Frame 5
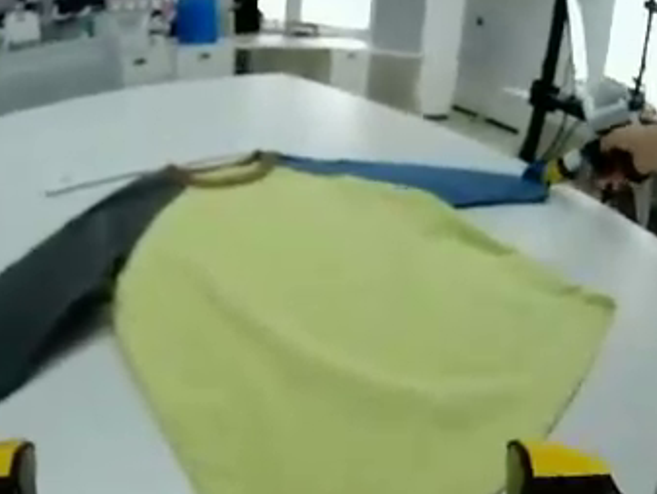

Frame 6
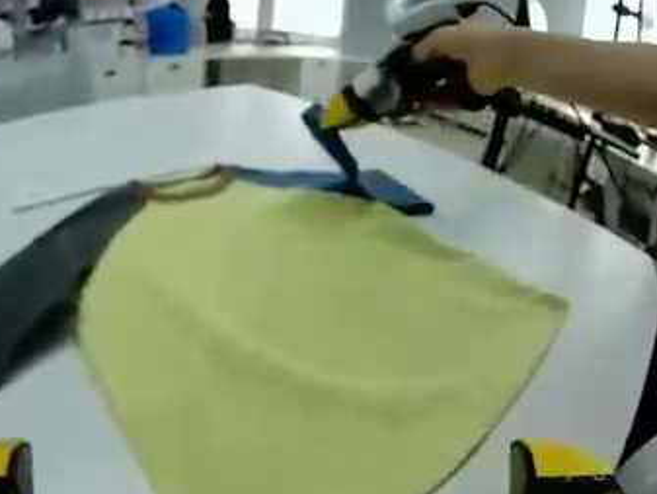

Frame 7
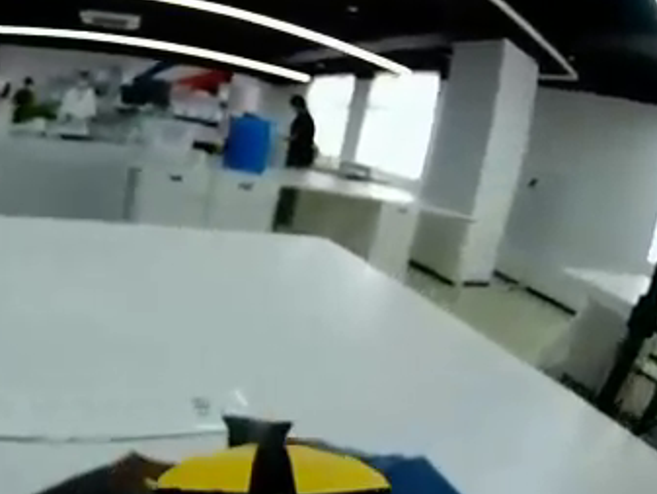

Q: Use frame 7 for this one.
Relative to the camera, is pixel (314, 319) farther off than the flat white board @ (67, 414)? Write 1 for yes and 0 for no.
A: 1
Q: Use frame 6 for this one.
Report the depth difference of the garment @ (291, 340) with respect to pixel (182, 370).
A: Around 4.0cm
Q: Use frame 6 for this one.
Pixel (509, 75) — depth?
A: Around 31.3cm
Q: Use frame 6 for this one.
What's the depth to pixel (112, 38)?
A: Around 190.5cm
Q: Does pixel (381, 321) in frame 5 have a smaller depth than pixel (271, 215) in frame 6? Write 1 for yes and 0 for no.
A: 1
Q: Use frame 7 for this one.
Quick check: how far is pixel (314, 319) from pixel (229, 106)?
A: Around 563.7cm
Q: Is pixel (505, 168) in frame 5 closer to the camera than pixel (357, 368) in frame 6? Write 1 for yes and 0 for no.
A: 0
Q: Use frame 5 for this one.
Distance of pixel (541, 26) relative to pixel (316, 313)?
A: Around 500.0cm
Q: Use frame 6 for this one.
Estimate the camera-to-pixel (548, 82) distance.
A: Around 29.6cm
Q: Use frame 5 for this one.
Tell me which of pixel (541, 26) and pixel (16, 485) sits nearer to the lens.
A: Pixel (16, 485)
